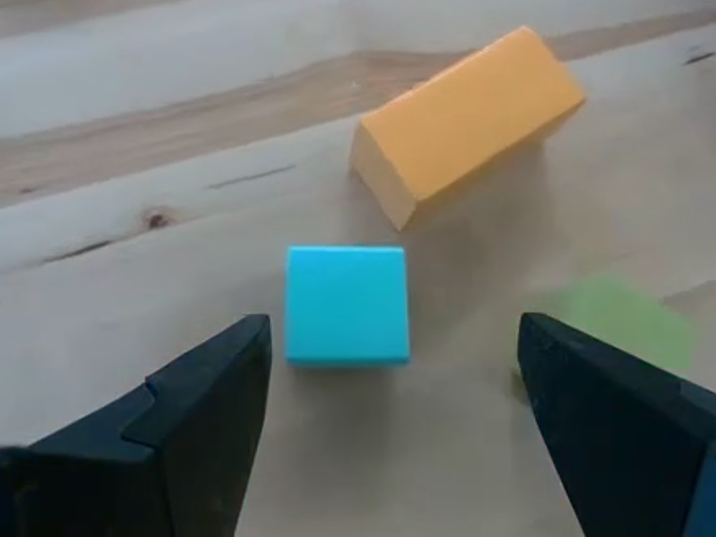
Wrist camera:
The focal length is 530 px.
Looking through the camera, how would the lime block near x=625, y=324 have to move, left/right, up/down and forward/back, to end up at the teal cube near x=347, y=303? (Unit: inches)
2.8 inches left, 0.2 inches up and 0.2 inches back
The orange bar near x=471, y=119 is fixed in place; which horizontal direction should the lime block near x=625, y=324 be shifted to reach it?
left
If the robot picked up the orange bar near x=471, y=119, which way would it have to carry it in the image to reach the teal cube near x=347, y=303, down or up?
down
